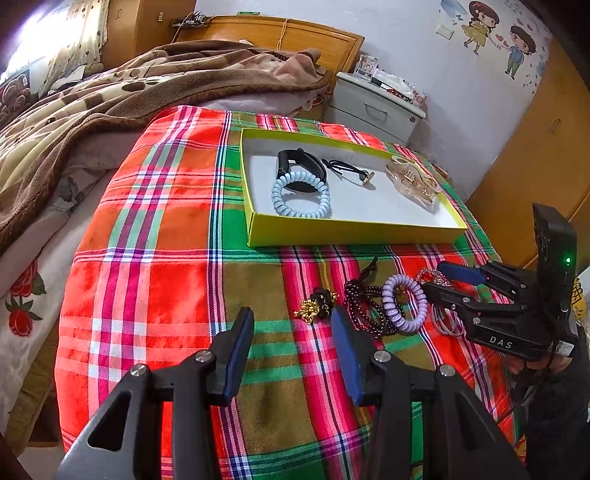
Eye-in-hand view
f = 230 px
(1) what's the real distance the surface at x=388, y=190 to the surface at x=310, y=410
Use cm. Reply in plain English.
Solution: The distance of the surface at x=388, y=190 from the surface at x=310, y=410 is about 27.4 cm.
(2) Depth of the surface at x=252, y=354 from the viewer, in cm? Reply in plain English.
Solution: The depth of the surface at x=252, y=354 is 12.5 cm.
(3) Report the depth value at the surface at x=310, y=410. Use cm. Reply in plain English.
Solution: The surface at x=310, y=410 is at a depth of 11.2 cm.
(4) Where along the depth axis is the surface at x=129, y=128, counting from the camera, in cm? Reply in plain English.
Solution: The camera is separated from the surface at x=129, y=128 by 28.3 cm.
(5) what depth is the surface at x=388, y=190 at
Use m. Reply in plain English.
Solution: The surface at x=388, y=190 appears at a camera distance of 0.281 m.
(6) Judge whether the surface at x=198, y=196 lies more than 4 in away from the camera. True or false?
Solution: True
